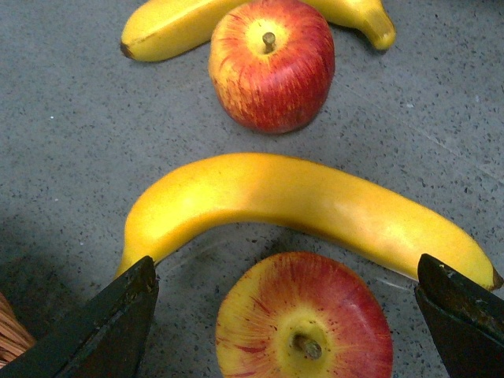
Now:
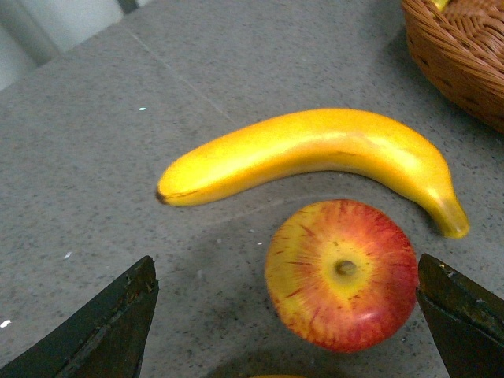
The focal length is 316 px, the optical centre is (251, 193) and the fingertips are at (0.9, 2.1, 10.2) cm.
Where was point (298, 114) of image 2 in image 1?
out of view
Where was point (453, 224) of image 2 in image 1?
[381, 30]
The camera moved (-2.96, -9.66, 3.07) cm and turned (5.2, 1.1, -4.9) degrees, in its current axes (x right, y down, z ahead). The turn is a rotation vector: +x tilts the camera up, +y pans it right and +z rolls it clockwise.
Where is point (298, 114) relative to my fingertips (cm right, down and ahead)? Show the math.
In image 1: out of view, so can't triangulate
Depth ≈ 20.4 cm
Right of the camera = (x - centre x) * depth / focal length = (298 - 251) * 20.4 / 316 = 3.0 cm
Down from the camera = (y - centre y) * depth / focal length = (114 - 193) * 20.4 / 316 = -5.1 cm
Offset = (right, down, depth) - fingertips = (3.0, -5.1, 20.4) - (0.9, 2.1, 10.2) = (2.1, -7.2, 10.2) cm
If I closed now, would that point be between the fingertips? no
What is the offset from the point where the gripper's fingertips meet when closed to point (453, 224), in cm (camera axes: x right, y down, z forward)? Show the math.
In image 1: (381, 30)
Lens distortion: small
Without the rotation = (381, 30) rotated by (-5.2, -1.1, 4.9) degrees = (381, 77)
Parallax in y = 77 - 224 = -147 px
Pixels from centre = 77 - 193 = -116 px
Depth = (focal length * move down - pixels from centre * move ahead) / parallax = (316 * (-9.66) - (-116) * 3.07) / (-147) = (-3052.56 - (-356.12)) / (-147) = -2696.44 / (-147) = 18.3 cm
Right of the camera ≈ 11.9 cm
Down from the camera ≈ 1.8 cm
Offset = (right, down, depth) - fingertips = (11.9, 1.8, 18.3) - (0.9, 2.1, 10.2) = (11.0, -0.3, 8.1) cm
If I closed now, would that point be between the fingertips? no
